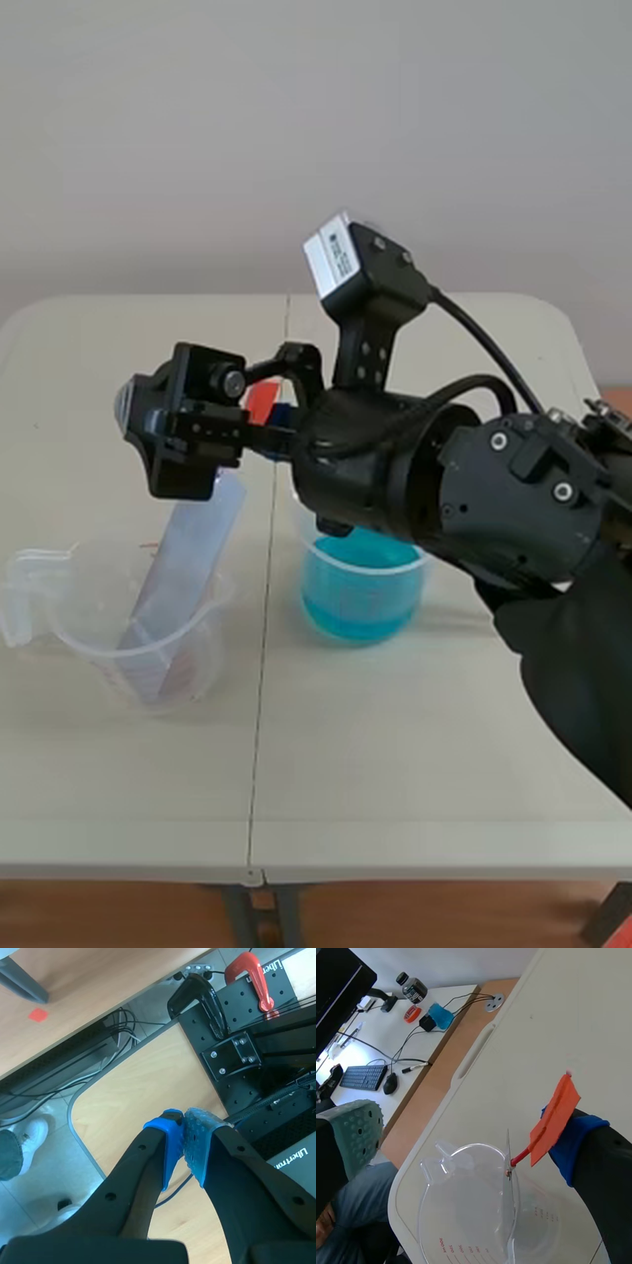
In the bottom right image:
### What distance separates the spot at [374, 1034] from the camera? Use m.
1.357 metres

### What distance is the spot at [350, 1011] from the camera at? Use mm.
1182 millimetres

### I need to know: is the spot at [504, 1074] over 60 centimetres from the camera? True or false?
false

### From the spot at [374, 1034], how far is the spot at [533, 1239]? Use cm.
135.4 centimetres

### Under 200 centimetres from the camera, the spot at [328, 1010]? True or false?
true

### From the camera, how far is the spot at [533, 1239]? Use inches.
9.2 inches

